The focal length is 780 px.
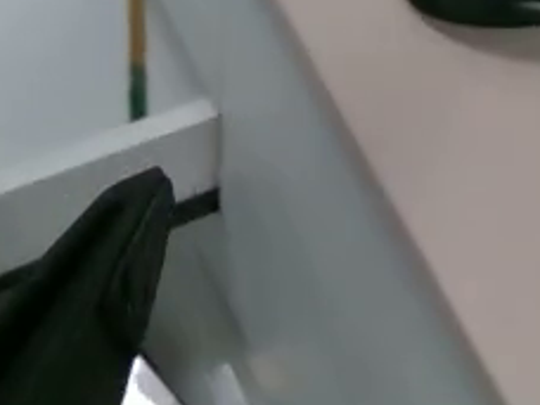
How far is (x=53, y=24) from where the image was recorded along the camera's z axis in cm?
74.9

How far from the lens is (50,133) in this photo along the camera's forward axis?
71.6 cm

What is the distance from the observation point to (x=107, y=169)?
1.896ft

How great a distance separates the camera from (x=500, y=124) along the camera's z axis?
25.9 cm

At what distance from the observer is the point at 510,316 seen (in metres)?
0.236

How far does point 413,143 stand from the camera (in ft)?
0.839

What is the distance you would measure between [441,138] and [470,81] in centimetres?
2.6

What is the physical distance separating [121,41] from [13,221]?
0.730ft

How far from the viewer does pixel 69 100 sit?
0.726m

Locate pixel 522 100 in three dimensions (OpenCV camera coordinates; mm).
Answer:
(90, -36, 263)

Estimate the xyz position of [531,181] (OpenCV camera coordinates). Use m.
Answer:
(0.090, -0.007, 0.252)

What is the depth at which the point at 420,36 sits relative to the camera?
27.0 centimetres

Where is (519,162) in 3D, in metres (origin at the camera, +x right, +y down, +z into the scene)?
(0.086, -0.014, 0.254)

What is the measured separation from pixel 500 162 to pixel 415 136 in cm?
3.1

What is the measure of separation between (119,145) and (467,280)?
0.368m

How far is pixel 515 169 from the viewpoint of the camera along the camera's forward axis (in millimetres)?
253
